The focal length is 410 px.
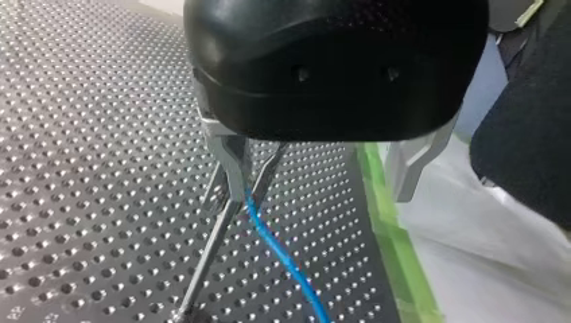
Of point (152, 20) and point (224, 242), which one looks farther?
point (152, 20)

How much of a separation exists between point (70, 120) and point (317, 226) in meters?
0.277

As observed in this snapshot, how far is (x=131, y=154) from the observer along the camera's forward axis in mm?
415

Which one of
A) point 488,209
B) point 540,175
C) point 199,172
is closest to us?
point 199,172

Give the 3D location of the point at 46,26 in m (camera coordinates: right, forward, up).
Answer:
(-0.332, 0.558, 0.202)

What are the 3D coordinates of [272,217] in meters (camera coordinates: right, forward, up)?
(-0.018, 0.423, -0.045)

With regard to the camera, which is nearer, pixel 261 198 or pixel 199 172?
pixel 261 198

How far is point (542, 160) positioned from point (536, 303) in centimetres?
34.6

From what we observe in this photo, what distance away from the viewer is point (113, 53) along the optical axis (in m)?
0.573

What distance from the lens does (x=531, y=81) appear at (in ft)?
2.550

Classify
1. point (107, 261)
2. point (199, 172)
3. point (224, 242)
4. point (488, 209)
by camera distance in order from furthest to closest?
point (488, 209) > point (199, 172) > point (224, 242) > point (107, 261)

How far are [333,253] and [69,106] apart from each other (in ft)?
1.042

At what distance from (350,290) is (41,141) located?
31.8 centimetres

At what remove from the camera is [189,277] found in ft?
1.059

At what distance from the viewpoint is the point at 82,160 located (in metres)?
0.381

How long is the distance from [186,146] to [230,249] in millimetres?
155

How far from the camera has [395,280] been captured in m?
0.421

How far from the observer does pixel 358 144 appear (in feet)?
2.144

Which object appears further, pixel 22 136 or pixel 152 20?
pixel 152 20

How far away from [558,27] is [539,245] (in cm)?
40.0

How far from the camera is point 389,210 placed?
0.529m

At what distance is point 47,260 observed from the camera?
0.289m

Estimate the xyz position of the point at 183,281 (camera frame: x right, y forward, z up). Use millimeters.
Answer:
(-82, 318, -84)
